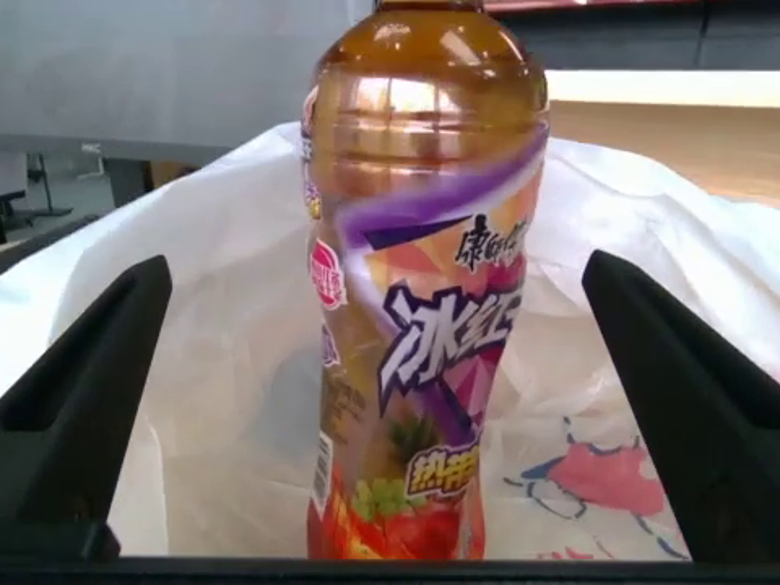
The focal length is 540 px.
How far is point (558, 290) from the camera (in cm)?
24.9
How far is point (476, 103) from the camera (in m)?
0.114
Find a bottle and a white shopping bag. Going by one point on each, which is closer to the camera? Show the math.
Bottle: pixel (426, 127), depth: about 11.6 cm
White shopping bag: pixel (761, 267), depth: about 21.1 cm
Depths: 11.6 < 21.1
Closer: bottle
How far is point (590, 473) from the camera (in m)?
0.247
